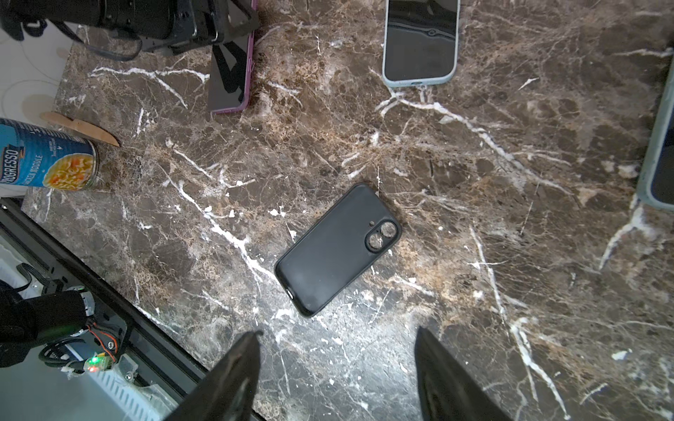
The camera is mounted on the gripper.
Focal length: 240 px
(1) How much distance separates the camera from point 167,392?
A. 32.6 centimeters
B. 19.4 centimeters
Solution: A
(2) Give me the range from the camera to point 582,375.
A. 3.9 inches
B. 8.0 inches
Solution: B
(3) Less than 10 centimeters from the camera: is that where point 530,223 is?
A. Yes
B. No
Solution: B
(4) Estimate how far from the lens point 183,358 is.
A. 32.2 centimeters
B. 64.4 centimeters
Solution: A
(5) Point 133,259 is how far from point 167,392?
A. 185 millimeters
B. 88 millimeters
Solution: A
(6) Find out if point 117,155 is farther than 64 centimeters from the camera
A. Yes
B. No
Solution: B
